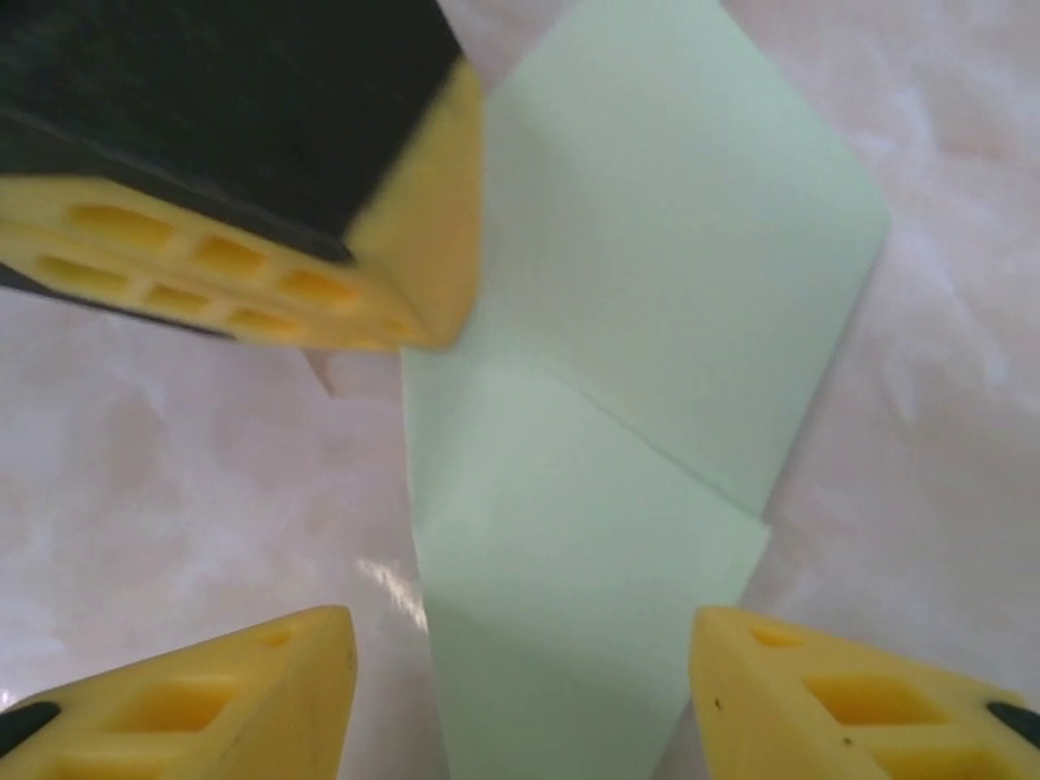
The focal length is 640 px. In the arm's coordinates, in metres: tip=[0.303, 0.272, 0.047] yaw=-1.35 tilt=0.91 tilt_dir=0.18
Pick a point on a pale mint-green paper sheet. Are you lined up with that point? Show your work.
Pale mint-green paper sheet: at (684, 231)
Going straight down, the gripper lands at: (514, 656)
Gap right in the image ≈ 0.045 m
Gap up in the image ≈ 0.104 m
Image right, in the arm's axes = (cos(yaw), sin(yaw)) = (cos(-1.35), sin(-1.35)) = (0.219, -0.976)
Image up, in the arm's axes = (-sin(yaw), cos(yaw)) = (0.976, 0.219)
Move = gap right × image right + gap up × image up = 0.045 × (0.219, -0.976) + 0.104 × (0.976, 0.219) = (0.111, -0.021) m
New position = tip + move = (0.303, 0.272) + (0.111, -0.021) = (0.414, 0.251) m
Distance to move = √(0.111² + (-0.021)²) = 0.113 m
Lined up (within 0.02 m)? 0.113 ≥ 0.02, so no
